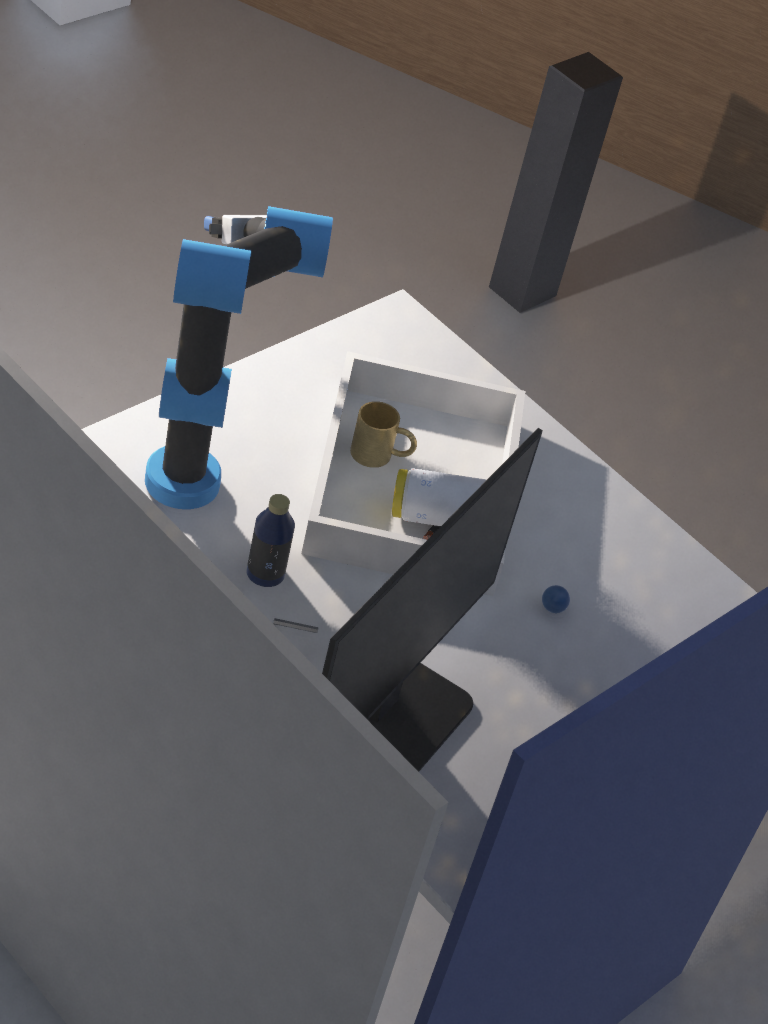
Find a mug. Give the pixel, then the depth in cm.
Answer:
[378,435], 311.3 cm

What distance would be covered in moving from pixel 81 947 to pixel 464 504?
3.703ft

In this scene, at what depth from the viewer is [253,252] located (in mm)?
2796

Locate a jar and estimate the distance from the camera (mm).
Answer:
[430, 495], 3023 mm

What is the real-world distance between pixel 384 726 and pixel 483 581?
257 mm

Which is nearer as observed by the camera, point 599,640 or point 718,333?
point 599,640

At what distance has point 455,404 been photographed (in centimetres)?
327.1

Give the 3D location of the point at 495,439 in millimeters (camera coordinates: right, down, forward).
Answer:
(184, -120, 3261)

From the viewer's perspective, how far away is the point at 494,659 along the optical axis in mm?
2927

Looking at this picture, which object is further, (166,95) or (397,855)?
(166,95)

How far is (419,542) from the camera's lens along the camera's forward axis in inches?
116.65

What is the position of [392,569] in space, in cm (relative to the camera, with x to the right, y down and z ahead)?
(1.3, 8.7, 300.4)

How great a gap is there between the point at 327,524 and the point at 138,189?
233.4 cm

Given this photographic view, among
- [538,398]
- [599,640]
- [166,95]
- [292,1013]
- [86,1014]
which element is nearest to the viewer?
[292,1013]

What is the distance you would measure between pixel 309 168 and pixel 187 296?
101.83 inches

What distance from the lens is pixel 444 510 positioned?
3.025 meters

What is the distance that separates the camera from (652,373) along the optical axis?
4.908 metres

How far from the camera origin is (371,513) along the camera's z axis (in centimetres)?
309.0

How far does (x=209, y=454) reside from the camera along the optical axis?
307.3 centimetres
